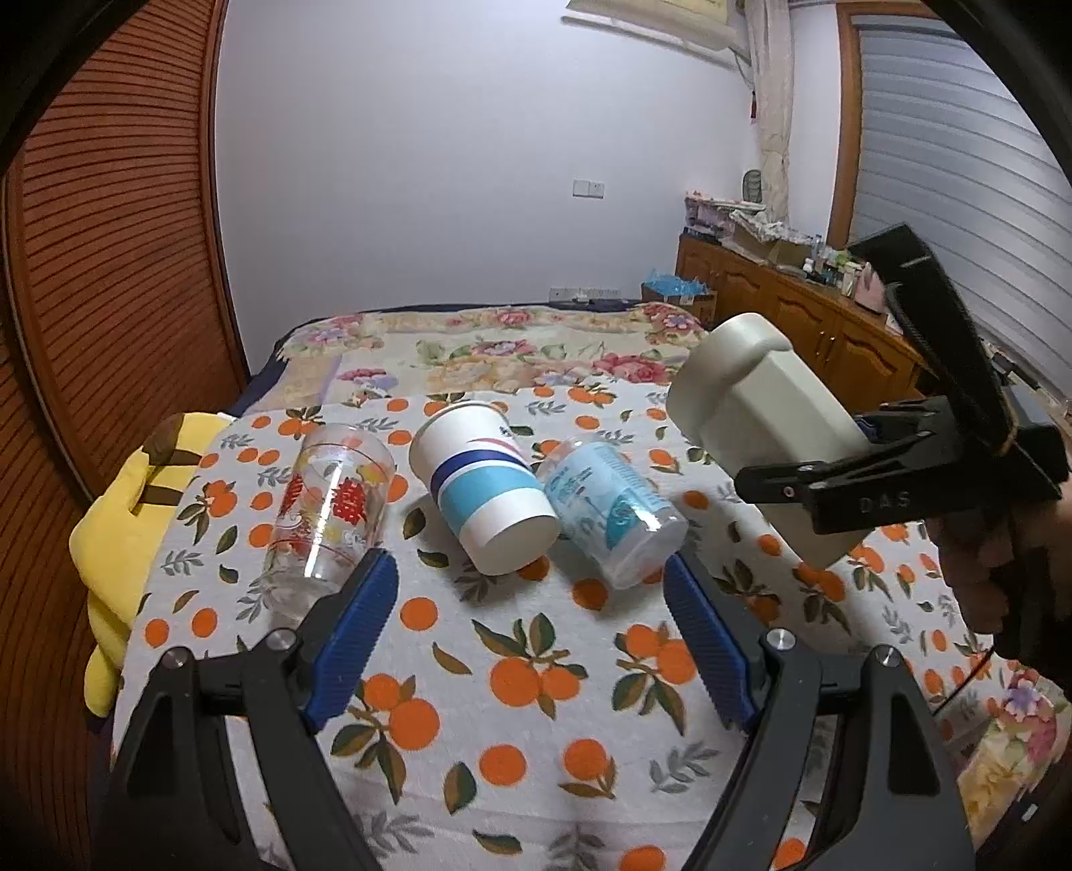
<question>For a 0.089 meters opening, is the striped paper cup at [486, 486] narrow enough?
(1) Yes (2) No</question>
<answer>(1)</answer>
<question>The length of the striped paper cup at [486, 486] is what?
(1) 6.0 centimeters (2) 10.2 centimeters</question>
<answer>(2)</answer>
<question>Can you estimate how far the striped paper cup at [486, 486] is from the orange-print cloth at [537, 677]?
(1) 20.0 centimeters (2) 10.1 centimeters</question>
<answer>(2)</answer>
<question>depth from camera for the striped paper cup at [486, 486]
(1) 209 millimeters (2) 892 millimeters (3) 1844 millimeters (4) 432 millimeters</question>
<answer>(1)</answer>
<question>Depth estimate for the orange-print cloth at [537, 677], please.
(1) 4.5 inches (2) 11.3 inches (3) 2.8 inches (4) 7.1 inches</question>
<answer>(4)</answer>
